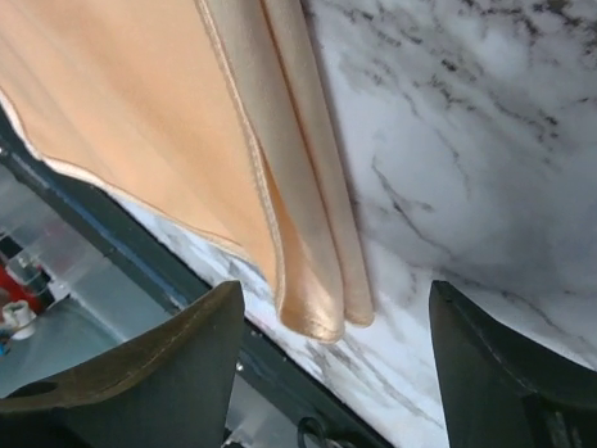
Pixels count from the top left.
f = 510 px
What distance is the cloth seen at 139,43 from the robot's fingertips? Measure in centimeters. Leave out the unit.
9.4
